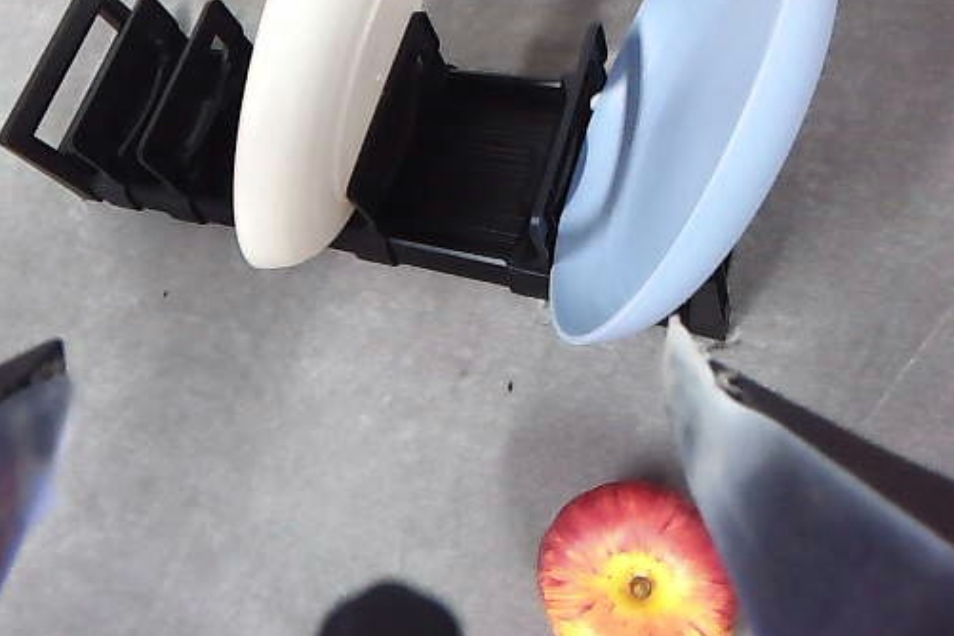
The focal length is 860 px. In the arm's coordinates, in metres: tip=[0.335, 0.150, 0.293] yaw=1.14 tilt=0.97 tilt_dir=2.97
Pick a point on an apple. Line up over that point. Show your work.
Apple: at (638, 574)
Where the gripper would land: (580, 571)
Gap right in the image ≈ 0.019 m
Gap up in the image ≈ -0.001 m
Image right, in the arm's axes = (cos(yaw), sin(yaw)) = (cos(1.14), sin(1.14)) = (0.418, 0.909)
Image up, in the arm's axes = (-sin(yaw), cos(yaw)) = (-0.909, 0.418)
Move = gap right · image right + gap up · image up = 0.019 · (0.418, 0.909) + (-0.001) · (-0.909, 0.418) = (0.009, 0.017) m
Target = tip + move = (0.335, 0.150) + (0.009, 0.017) = (0.344, 0.167) m
Length of the move = √(0.009² + 0.017²) = 0.019 m
Lined up already (within 0.02 m)? 0.019 < 0.02, so yes
